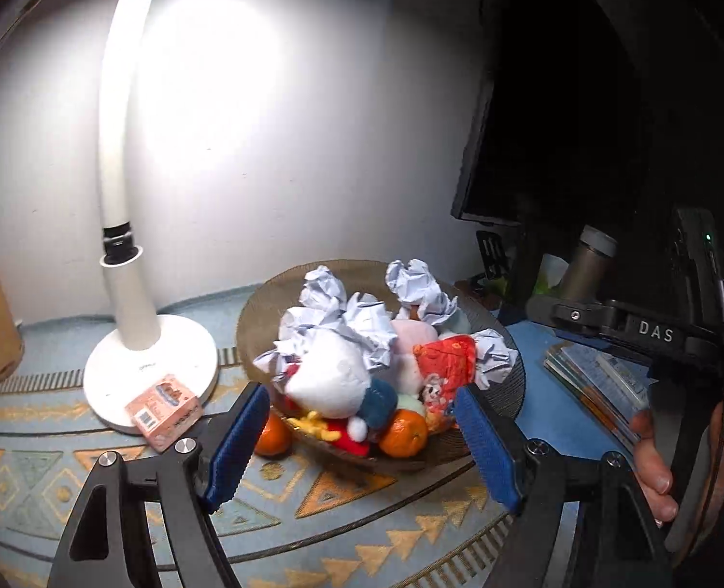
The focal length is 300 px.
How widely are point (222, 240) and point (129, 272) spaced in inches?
5.03

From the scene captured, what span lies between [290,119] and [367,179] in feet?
0.418

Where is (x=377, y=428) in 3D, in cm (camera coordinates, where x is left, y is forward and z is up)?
(-1.1, 18.8, -9.2)

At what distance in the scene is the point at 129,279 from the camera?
210mm

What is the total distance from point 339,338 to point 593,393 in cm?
36.1

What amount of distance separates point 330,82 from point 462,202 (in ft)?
0.675

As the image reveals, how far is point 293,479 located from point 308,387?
90 mm

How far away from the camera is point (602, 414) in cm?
27.6

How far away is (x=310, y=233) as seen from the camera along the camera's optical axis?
36.9 cm

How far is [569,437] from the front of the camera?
10.11 inches

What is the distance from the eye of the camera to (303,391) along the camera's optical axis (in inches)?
6.89

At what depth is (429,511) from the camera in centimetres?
18.4

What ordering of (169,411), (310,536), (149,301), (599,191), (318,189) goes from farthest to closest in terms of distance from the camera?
(599,191) → (318,189) → (149,301) → (169,411) → (310,536)

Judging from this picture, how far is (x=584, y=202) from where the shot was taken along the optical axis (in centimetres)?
36.8

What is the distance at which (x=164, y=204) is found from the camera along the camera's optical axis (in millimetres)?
262

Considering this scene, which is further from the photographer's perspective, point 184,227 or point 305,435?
point 184,227

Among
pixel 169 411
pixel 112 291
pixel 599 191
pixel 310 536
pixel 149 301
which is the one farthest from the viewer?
pixel 599 191

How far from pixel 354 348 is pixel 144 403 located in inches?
6.92

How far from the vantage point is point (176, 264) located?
0.302 metres

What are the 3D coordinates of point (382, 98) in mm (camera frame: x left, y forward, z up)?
(-26, 309, 242)

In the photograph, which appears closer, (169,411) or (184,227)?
(169,411)

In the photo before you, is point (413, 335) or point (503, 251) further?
point (503, 251)

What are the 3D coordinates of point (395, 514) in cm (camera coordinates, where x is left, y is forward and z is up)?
(-2.6, 18.0, -16.8)
